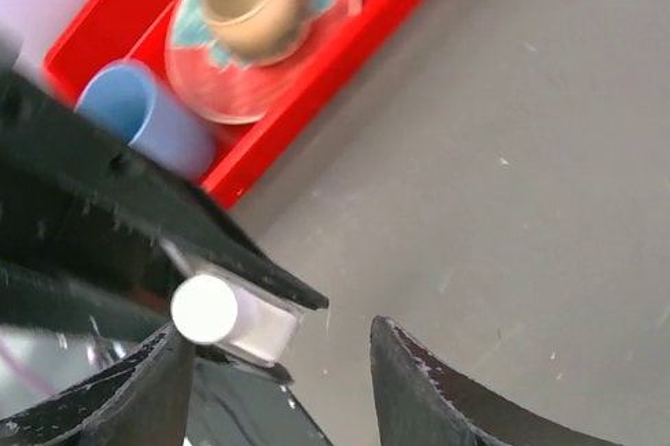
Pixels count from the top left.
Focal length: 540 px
Please find the distance between the little white cap at (x=212, y=310) and the gripper's fingertips.
0.024 metres.
how far left or right do the fingers have to go to be in line with the blue cup at (x=124, y=98)
Left 0.160 metres.
How much further along its pointing direction must the tool tip go to reach the level of the blue cup at (x=124, y=98)?
0.364 metres.
